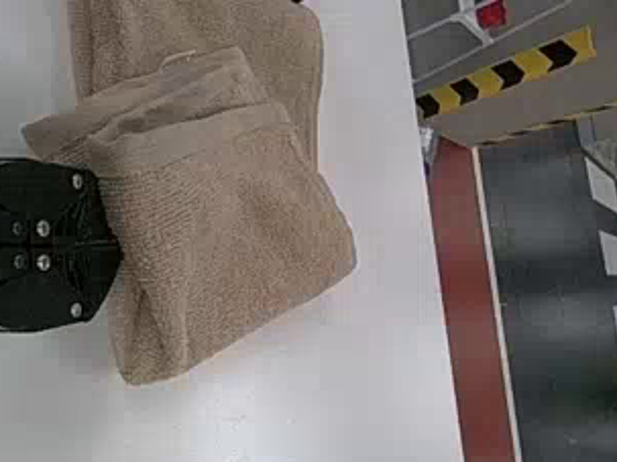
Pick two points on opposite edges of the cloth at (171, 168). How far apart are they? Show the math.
Real size ≈ 15.2 cm
Endpoints: (129, 80), (250, 331)
Size in pixels = sqrt((250 - 129)^2 + (331 - 80)^2) = 279 px
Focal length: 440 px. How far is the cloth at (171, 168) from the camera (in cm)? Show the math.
Distance from the camera = focal length * real size / size in pixels = 440 * 15.2 / 279 = 24.0 cm
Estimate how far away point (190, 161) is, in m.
0.220
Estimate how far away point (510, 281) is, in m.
3.009
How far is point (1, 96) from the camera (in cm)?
21.0
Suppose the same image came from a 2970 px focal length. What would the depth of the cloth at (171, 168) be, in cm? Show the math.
Distance from the camera = focal length * real size / size in pixels = 2970 * 15.2 / 279 = 161.8 cm
